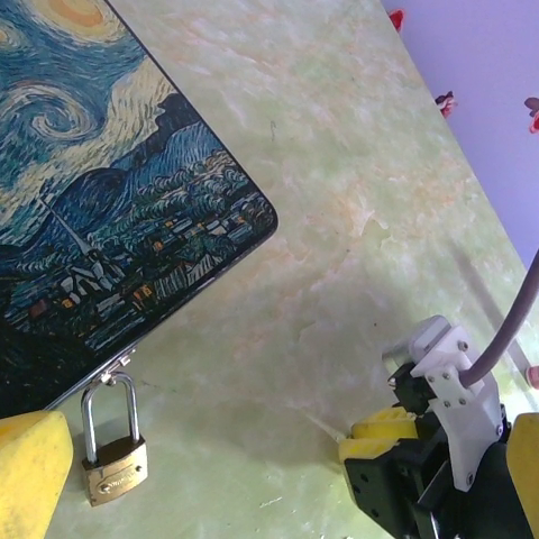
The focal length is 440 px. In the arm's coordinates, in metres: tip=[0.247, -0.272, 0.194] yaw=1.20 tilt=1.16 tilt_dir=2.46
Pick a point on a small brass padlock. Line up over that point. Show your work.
Small brass padlock: at (112, 463)
Spot straight below the gripper: (100, 472)
Gap right in the picture ≈ 0.004 m
Gap up in the picture ≈ 0.004 m
Picture right, in the arm's axes = (cos(yaw), sin(yaw)) = (cos(1.20), sin(1.20)) = (0.362, 0.932)
Picture up, in the arm's axes = (-sin(yaw), cos(yaw)) = (-0.932, 0.362)
Move = gap right × picture right + gap up × picture up = 0.004 × (0.362, 0.932) + 0.004 × (-0.932, 0.362) = (-0.002, 0.005) m
Target = tip + move = (0.247, -0.272) + (-0.002, 0.005) = (0.245, -0.267) m
Distance to move = √((-0.002)² + 0.005²) = 0.005 m
Lined up already (within 0.02 m)? 0.005 < 0.02, so yes
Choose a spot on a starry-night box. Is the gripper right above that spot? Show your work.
Starry-night box: at (48, 202)
Spot straight below the gripper: (100, 472)
Gap right in the picture ≈ -0.059 m
Gap up in the picture ≈ 0.091 m
Picture right, in the arm's axes = (cos(yaw), sin(yaw)) = (cos(1.20), sin(1.20)) = (0.362, 0.932)
Picture up, in the arm's axes = (-sin(yaw), cos(yaw)) = (-0.932, 0.362)
Move = gap right × picture right + gap up × picture up = -0.059 × (0.362, 0.932) + 0.091 × (-0.932, 0.362) = (-0.106, -0.022) m
Target = tip + move = (0.247, -0.272) + (-0.106, -0.022) = (0.141, -0.294) m
Distance to move = √((-0.106)² + (-0.022)²) = 0.108 m
Lined up (within 0.02 m)? 0.108 ≥ 0.02, so no
